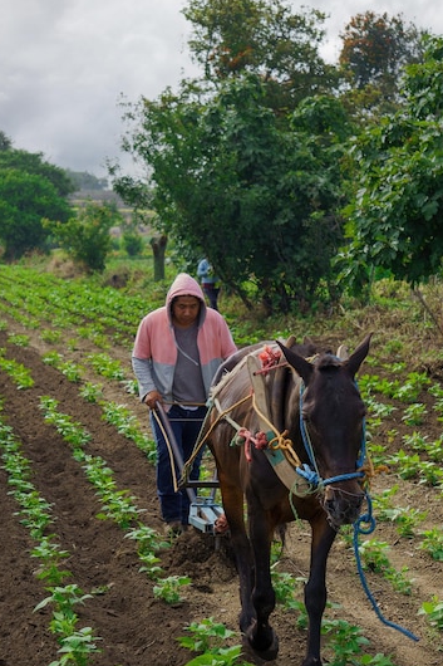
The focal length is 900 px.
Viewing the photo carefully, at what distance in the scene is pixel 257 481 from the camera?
467 centimetres

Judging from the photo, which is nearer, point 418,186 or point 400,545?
point 400,545

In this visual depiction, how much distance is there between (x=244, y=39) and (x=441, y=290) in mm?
16541

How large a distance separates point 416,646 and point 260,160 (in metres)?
13.0

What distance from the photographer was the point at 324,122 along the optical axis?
17.5 metres

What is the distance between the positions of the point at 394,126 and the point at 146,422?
4702 millimetres

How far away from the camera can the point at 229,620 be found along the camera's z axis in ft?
17.6

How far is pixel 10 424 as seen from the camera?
10.8 metres

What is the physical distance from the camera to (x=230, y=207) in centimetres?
1656

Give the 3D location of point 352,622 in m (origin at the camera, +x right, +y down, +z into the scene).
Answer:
(0.75, 1.67, 5.20)

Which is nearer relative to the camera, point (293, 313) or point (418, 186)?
point (418, 186)

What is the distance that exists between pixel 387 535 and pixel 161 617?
2.26 meters

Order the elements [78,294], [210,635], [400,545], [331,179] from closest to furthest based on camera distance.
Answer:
1. [210,635]
2. [400,545]
3. [331,179]
4. [78,294]

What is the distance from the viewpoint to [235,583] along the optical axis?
237 inches

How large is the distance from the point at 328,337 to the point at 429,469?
265 inches

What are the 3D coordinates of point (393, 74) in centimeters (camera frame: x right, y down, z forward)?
(682, -1024, 3563)

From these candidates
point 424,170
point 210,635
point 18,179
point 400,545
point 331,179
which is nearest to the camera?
point 210,635

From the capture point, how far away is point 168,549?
6.47 m

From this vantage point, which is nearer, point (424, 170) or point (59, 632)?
point (59, 632)

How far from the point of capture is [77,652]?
180 inches

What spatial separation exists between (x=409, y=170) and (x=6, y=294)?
19445 millimetres

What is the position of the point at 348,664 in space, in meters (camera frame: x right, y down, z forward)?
(0.65, 1.70, 4.63)

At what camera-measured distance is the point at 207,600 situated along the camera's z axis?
18.7ft
